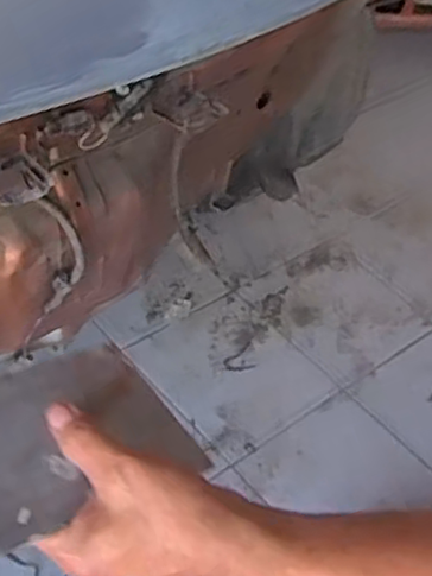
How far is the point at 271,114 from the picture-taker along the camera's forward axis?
4.087ft

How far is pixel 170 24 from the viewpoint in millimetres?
580

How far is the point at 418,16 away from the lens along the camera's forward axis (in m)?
2.392

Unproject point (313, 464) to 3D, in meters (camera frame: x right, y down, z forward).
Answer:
(0.167, 0.309, 1.314)

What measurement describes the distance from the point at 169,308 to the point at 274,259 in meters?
0.287

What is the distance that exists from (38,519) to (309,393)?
3.507ft

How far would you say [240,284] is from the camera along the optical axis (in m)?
1.570

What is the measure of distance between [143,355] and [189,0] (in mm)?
879

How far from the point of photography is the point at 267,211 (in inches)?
67.75

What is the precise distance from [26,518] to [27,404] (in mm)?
68

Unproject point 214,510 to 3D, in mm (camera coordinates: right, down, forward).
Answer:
(0, 110, 367)

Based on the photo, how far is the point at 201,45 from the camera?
0.621 meters

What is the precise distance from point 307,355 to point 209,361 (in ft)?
0.650

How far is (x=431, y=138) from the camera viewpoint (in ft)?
6.799

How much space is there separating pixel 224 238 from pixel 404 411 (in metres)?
0.509

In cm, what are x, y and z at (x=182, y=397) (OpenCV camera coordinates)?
(-6.0, 19.6, 133.2)

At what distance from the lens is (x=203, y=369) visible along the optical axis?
1391 mm

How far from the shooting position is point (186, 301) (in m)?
1.505
